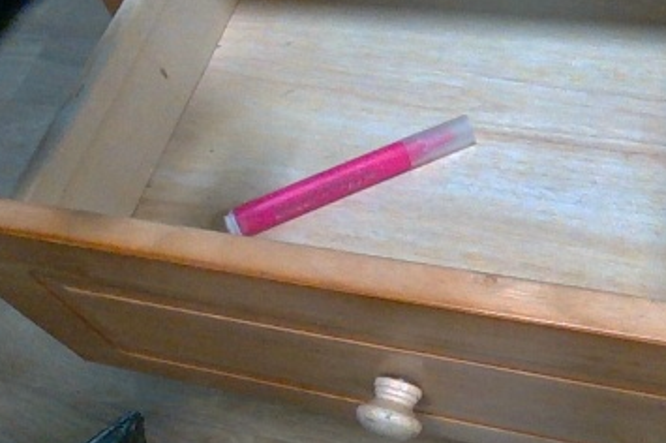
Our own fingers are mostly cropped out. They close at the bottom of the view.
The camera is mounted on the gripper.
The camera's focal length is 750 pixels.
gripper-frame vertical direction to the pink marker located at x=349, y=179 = down
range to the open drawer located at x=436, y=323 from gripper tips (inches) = 5.0
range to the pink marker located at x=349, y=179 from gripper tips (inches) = 10.5
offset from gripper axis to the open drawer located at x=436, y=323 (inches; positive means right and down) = [0.4, 2.4]
